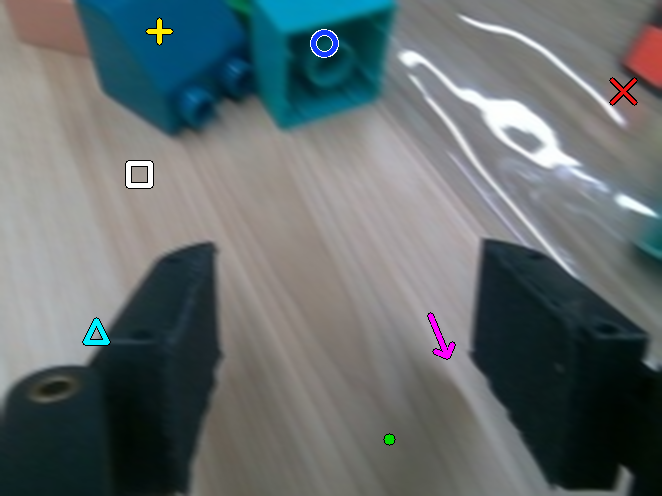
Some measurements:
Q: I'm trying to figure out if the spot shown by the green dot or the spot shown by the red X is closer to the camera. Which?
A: spot shown by the green dot
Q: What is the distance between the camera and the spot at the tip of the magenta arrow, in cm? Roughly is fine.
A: 12
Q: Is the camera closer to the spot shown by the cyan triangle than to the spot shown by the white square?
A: yes
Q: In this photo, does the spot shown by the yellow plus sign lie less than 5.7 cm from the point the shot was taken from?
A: no
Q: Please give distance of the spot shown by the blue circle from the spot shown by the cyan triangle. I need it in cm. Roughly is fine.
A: 9
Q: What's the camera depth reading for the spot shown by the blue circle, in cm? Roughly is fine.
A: 13
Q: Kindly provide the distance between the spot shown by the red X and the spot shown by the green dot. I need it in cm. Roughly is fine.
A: 13
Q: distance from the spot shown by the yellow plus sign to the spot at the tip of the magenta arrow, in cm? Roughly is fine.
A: 10
